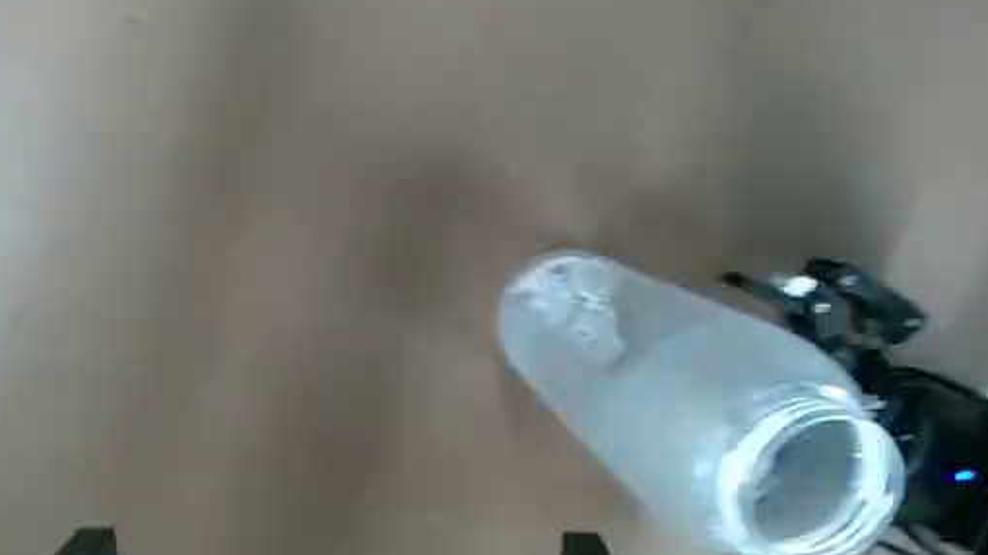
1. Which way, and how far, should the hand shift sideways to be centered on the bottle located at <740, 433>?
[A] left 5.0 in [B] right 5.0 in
B
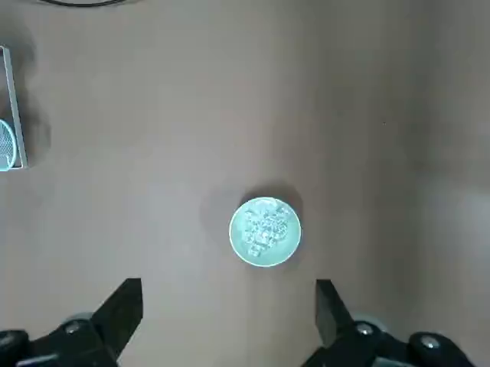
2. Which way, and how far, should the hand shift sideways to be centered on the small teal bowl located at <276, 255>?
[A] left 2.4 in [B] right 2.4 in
B
